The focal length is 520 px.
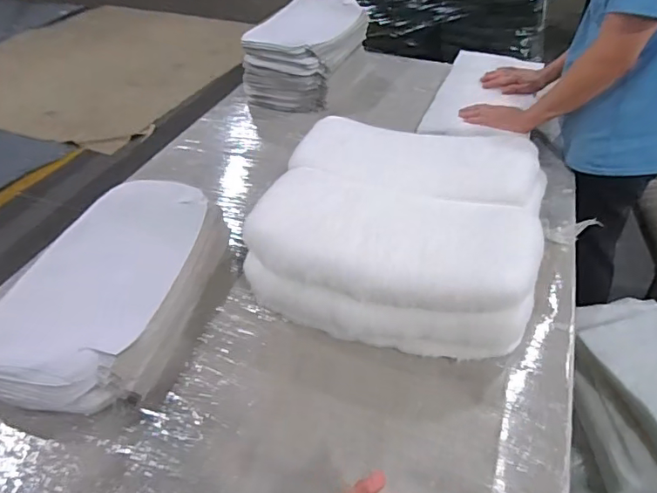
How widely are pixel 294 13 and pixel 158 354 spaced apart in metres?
1.166

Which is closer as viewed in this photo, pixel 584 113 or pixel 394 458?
pixel 394 458

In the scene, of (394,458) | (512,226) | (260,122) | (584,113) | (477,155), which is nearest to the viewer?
(394,458)

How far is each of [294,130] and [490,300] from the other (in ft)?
2.667

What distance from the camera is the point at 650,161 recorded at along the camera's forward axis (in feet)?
3.826

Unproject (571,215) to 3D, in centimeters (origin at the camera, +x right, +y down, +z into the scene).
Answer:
(52.2, -6.9, 112.7)

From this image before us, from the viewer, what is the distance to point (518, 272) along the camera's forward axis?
2.511 ft

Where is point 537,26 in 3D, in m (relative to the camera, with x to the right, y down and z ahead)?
(0.898, -0.946, 2.186)

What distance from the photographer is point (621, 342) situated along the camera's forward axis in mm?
1184

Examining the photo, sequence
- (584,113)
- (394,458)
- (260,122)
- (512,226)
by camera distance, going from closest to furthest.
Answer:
(394,458), (512,226), (584,113), (260,122)

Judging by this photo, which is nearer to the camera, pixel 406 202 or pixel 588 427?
pixel 406 202

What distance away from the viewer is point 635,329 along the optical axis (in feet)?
3.953

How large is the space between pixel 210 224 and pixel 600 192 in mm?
973

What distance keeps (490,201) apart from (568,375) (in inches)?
11.97

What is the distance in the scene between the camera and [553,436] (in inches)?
29.94

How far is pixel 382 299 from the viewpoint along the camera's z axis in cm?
79.3

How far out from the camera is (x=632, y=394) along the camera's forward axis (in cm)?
106.8

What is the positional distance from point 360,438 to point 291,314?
220 millimetres

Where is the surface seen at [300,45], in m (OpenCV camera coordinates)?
(-0.077, -0.547, 1.382)

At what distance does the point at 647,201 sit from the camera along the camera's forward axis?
1.637 metres

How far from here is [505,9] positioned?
223.3cm

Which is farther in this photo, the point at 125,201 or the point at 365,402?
the point at 125,201

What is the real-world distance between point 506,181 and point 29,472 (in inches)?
33.78
